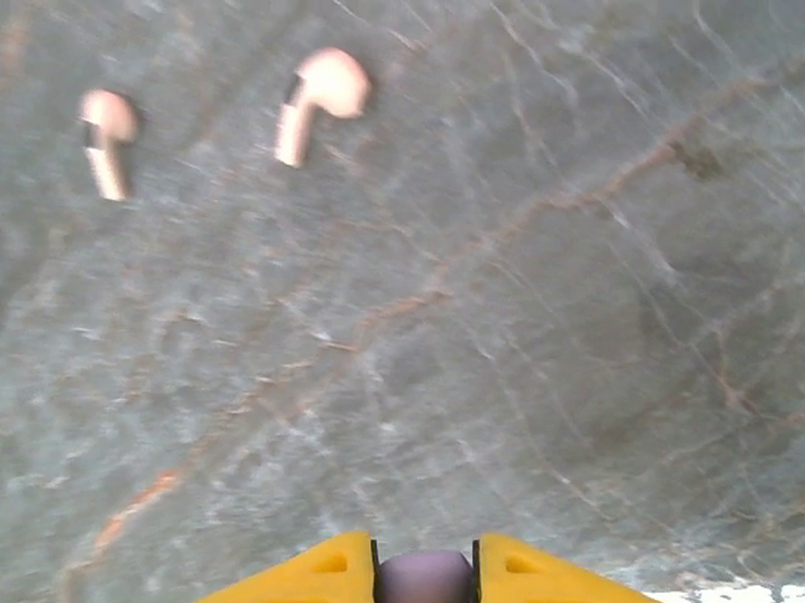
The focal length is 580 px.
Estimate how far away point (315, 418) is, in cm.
16.4
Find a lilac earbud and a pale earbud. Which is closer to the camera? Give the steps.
Lilac earbud: at (423, 584), depth ≈ 8.5 cm
Pale earbud: at (331, 81), depth ≈ 14.2 cm
Comparison: 8.5 < 14.2
Closer to the camera: lilac earbud
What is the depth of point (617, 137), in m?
0.126
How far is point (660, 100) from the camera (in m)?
0.122
